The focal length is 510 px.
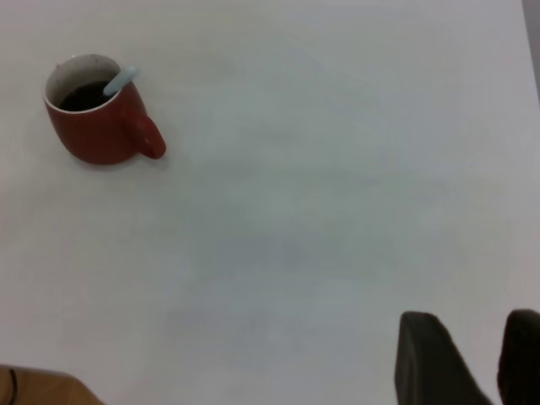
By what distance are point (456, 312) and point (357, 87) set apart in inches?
11.61

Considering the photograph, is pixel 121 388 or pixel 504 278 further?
pixel 504 278

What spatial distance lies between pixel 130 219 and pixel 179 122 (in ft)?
0.445

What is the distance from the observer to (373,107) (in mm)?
624

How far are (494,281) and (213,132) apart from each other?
0.343 m

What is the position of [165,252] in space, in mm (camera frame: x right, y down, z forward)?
(-103, 47, 530)

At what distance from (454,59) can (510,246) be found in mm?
263

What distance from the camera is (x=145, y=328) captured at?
49.2cm

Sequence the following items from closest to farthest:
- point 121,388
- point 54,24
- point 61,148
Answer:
point 121,388 → point 61,148 → point 54,24

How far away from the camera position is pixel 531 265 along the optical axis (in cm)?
52.8

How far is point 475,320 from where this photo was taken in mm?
499

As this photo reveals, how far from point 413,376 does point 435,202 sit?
49.1 cm

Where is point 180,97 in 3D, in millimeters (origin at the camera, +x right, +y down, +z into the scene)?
(-103, -134, 627)

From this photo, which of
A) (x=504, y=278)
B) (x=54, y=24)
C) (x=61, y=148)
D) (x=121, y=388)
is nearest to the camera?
(x=121, y=388)

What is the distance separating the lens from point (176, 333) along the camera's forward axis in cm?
49.0

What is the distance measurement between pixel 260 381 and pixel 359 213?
0.204 meters

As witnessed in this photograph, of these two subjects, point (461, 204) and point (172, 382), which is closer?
point (172, 382)

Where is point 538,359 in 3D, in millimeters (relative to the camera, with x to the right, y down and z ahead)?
(60, 33, 113)

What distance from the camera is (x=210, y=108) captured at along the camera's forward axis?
0.620m

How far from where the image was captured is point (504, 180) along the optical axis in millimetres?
576

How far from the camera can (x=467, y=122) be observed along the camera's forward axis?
0.615 m

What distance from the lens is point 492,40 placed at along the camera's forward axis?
2.235ft

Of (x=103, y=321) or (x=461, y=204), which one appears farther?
(x=461, y=204)
